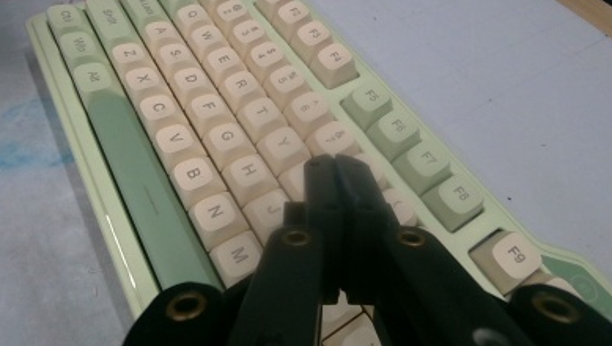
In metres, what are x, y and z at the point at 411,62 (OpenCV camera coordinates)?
(0.071, -0.075, 0.230)

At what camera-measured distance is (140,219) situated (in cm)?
12.3

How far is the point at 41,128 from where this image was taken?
16.9 cm

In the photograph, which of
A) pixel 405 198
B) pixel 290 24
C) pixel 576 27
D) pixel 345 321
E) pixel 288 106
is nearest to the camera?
pixel 345 321

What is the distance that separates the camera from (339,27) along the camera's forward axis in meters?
0.240

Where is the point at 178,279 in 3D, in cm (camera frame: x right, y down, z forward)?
(-4.3, 3.6, 11.4)

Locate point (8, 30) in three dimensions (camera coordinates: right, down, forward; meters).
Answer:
(-0.175, -0.084, 0.200)

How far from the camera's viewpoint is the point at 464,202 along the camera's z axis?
0.131 metres

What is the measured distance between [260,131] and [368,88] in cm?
5.3

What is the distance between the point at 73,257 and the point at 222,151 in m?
0.076

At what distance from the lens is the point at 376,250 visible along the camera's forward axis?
0.077 metres

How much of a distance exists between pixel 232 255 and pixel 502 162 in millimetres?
160

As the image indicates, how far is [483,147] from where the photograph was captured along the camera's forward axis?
0.198 meters

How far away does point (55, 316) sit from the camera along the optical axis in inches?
5.01

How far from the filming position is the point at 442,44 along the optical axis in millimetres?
244

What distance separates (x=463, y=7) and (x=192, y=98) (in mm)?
235

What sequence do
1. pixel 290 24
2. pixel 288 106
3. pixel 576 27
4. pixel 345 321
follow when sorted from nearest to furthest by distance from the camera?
pixel 345 321
pixel 288 106
pixel 290 24
pixel 576 27

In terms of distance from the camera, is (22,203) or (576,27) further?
(576,27)

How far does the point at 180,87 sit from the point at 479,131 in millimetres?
169

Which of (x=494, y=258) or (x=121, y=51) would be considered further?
(x=121, y=51)

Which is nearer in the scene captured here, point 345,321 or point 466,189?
point 345,321

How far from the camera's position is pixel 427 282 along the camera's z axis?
0.060 m

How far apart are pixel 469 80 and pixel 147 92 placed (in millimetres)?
196
